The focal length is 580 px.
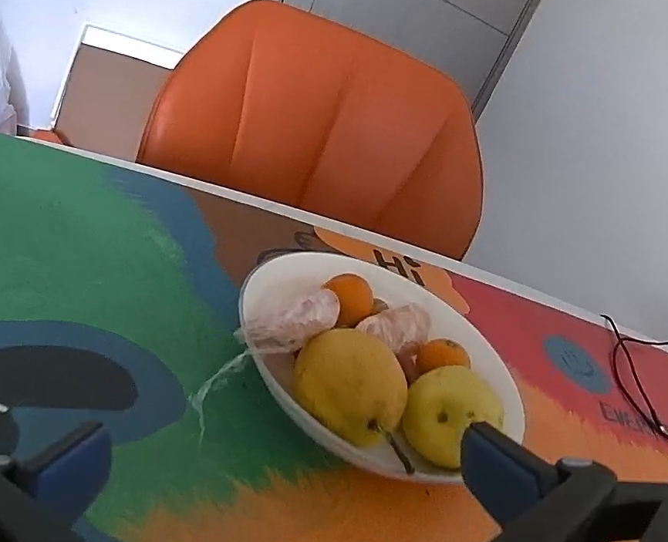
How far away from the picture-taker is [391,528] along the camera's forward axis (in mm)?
287

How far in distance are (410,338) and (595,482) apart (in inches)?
12.17

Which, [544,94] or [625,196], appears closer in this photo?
[625,196]

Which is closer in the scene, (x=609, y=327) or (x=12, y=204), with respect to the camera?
(x=12, y=204)

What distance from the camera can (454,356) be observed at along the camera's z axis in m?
0.385

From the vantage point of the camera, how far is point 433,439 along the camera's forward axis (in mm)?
298

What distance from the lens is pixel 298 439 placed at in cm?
31.5

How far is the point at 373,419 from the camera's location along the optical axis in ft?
0.889

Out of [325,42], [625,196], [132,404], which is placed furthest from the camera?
[625,196]

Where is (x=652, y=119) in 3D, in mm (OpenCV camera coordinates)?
(792, -377, 1229)

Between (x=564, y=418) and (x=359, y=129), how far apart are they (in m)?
0.498

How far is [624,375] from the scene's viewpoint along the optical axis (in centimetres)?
60.5

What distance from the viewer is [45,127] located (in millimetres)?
1753

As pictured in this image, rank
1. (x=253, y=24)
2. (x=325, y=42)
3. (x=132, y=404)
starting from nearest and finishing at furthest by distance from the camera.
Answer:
1. (x=132, y=404)
2. (x=253, y=24)
3. (x=325, y=42)

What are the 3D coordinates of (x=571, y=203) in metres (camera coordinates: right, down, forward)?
(0.645, -0.185, 1.458)

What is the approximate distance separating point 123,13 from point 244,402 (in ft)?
5.574

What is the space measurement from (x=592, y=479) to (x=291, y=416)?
223mm

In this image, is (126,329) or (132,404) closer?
(132,404)

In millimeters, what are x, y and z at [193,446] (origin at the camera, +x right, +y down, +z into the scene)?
(-71, 89, 276)

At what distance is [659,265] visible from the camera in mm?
1121

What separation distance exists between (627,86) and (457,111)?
33.01 inches

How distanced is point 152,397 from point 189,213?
21.6 centimetres

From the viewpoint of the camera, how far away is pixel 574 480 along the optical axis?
0.295 ft
